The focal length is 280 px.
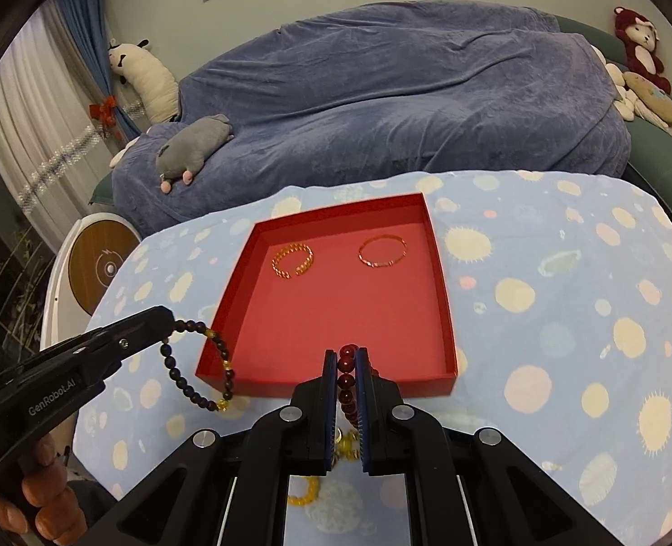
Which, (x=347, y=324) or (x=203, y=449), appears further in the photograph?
(x=347, y=324)

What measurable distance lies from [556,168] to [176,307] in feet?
3.667

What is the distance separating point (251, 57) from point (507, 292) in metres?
1.540

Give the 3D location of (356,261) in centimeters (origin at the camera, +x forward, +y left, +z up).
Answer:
(35.5, -2.6, 1.5)

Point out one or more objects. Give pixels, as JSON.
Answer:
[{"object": "dark bracelet", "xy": [195, 366]}]

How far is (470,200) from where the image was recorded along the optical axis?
1.237 ft

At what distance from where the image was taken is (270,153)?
0.922 m

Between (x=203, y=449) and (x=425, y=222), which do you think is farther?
(x=425, y=222)

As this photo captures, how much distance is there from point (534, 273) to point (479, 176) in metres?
0.224

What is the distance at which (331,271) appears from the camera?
35.5 centimetres

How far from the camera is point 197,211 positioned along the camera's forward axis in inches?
40.53

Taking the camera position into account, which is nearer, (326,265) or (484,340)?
(484,340)

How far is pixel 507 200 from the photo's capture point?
0.357 meters

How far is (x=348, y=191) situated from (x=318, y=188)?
0.241 feet

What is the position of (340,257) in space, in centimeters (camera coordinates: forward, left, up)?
(36.8, -0.5, 2.0)

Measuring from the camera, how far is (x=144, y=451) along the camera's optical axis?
0.243 metres

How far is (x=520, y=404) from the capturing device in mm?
183

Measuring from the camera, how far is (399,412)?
7.5cm
